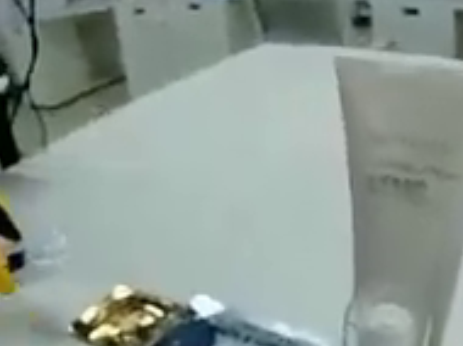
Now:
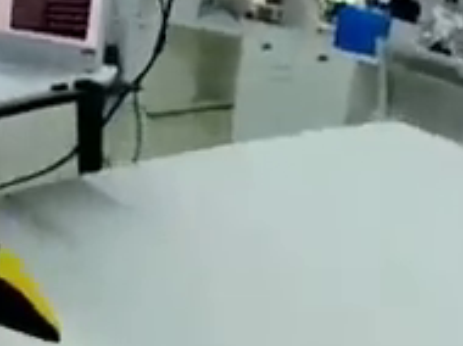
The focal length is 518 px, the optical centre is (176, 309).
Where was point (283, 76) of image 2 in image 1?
[162, 33]
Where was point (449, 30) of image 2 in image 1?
out of view
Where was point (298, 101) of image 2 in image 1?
[183, 52]
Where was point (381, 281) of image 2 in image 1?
[256, 169]
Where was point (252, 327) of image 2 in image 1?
[159, 228]
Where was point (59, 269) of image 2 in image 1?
hidden
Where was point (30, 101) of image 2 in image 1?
out of view
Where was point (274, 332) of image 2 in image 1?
[176, 226]
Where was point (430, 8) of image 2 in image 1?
out of view
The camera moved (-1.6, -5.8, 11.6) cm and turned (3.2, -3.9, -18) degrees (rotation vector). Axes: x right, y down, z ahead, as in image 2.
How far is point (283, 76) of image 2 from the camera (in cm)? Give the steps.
Same point in image 1: (162, 33)
Lens distortion: too large to triangulate
Depth by eye ≈ 253.7 cm
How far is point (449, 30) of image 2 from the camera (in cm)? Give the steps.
Same point in image 1: out of view, so can't triangulate
Depth by eye ≈ 420.0 cm
